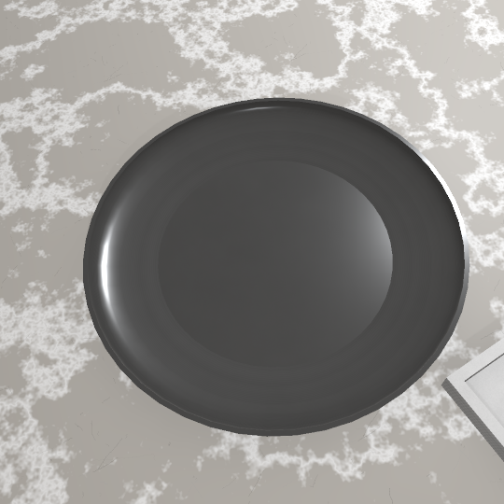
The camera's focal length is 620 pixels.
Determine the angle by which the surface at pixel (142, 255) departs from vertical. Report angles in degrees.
80 degrees
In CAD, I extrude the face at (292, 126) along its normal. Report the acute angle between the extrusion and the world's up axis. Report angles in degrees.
18 degrees
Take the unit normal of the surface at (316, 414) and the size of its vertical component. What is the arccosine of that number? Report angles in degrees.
25 degrees
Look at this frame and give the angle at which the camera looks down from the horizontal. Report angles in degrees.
61 degrees
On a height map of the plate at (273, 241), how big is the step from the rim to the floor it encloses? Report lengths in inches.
0.7 in
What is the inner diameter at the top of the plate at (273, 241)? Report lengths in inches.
9.9 in
